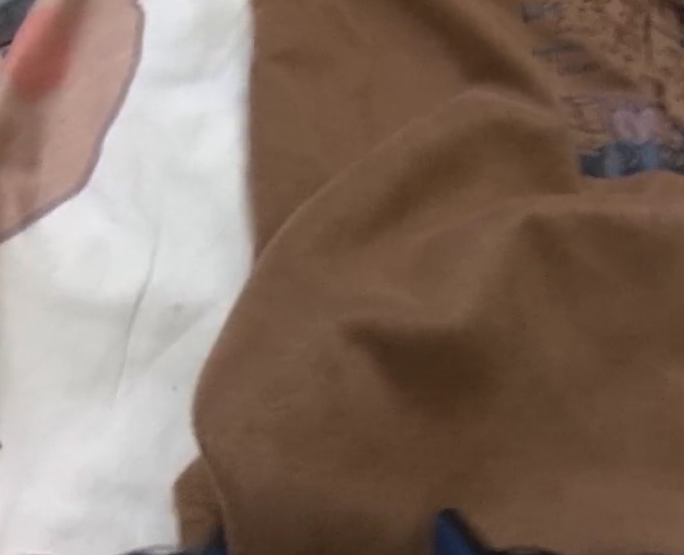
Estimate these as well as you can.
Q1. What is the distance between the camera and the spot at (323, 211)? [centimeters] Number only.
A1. 16.7

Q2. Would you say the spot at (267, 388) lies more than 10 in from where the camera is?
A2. no

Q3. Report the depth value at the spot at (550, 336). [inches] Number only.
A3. 7.0

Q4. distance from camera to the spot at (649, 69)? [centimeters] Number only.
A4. 29.7

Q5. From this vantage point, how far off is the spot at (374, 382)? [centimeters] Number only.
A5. 14.4

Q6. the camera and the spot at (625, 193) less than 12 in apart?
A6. yes

